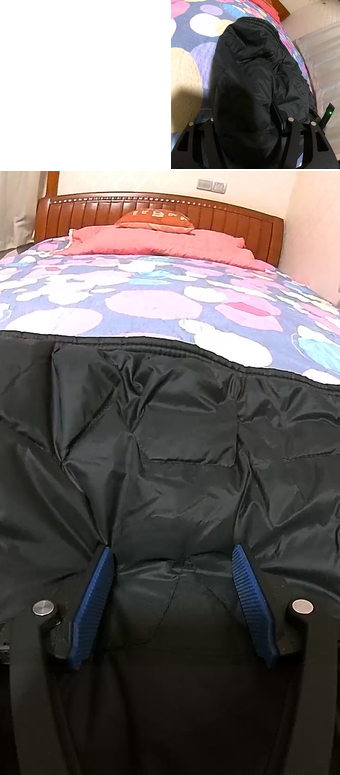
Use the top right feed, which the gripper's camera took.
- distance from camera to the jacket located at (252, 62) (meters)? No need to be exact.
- 0.13 m
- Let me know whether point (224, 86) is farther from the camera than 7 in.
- no
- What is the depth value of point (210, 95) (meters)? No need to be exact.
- 0.09 m
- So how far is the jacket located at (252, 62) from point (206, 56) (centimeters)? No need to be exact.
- 7 cm
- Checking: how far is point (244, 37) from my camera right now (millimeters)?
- 118 mm
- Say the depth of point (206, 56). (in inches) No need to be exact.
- 4 in
